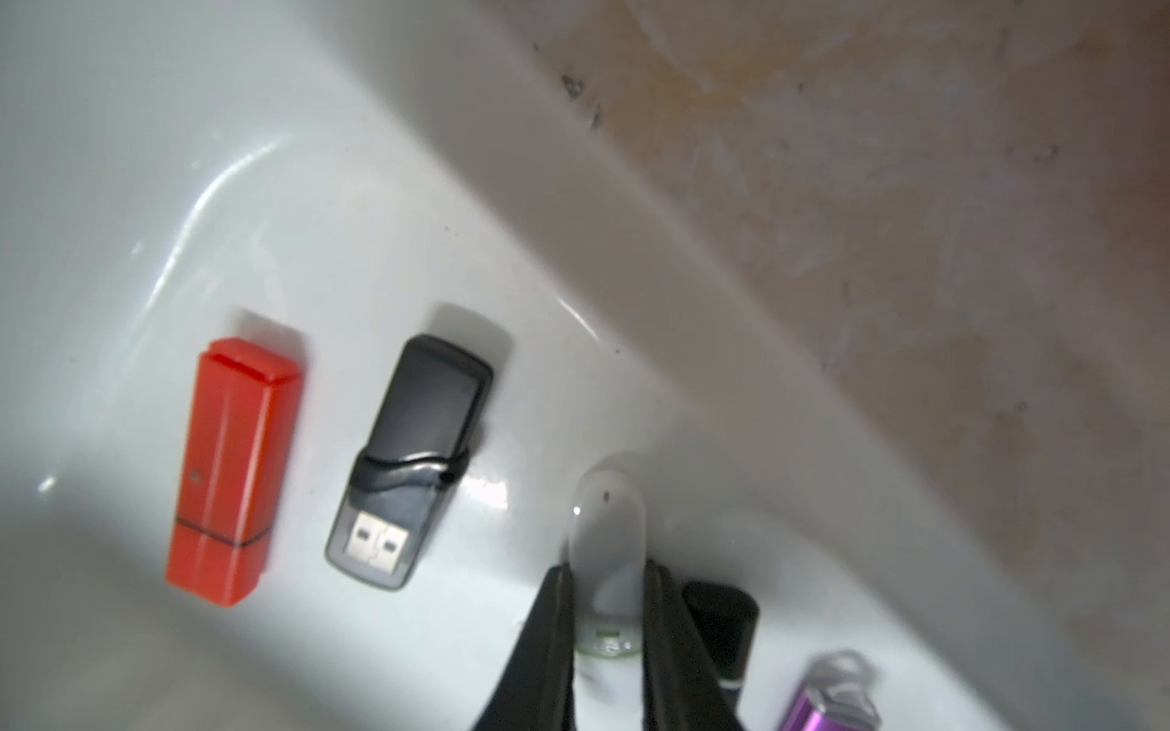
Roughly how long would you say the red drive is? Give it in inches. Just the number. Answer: 2
